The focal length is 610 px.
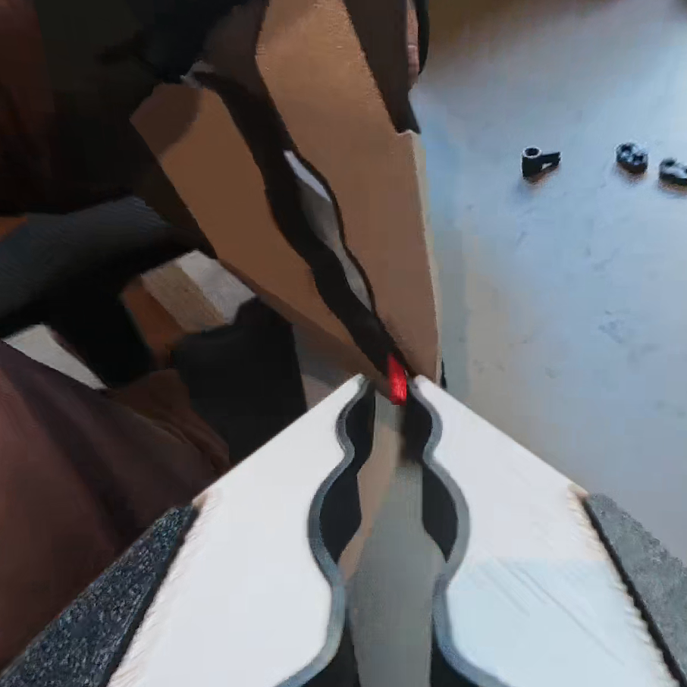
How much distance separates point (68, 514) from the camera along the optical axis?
0.225 m

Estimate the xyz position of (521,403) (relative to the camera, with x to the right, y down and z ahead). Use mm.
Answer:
(59, 21, 194)

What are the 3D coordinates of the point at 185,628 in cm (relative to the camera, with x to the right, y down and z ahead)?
(-1.9, 3.5, 7.2)

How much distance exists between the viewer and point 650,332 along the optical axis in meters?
0.192

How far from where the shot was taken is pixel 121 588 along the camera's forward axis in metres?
0.078

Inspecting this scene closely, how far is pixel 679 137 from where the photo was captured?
0.242 metres

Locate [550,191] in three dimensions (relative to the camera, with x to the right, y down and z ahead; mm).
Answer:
(84, -57, 251)

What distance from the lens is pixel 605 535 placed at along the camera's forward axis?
8.3cm

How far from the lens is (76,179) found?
0.344 metres

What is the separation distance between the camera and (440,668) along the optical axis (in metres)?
0.068

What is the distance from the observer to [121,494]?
0.249 m

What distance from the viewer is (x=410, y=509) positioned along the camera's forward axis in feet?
0.607
